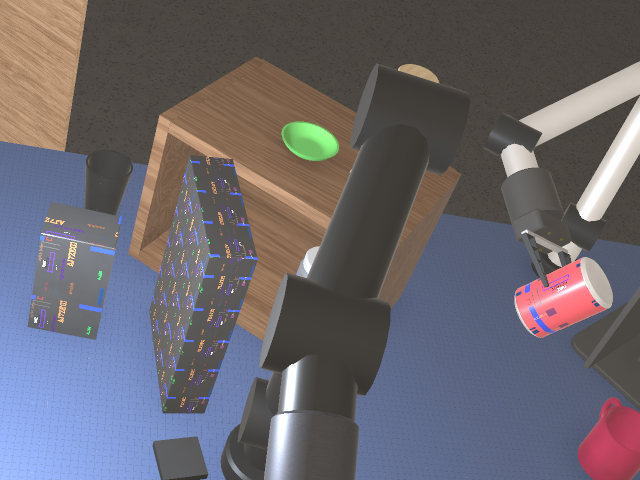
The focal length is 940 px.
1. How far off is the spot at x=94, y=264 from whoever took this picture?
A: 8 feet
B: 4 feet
B
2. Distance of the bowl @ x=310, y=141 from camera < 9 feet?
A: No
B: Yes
B
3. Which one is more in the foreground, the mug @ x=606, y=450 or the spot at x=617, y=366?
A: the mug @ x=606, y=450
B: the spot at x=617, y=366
A
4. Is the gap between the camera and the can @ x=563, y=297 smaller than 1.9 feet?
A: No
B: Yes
A
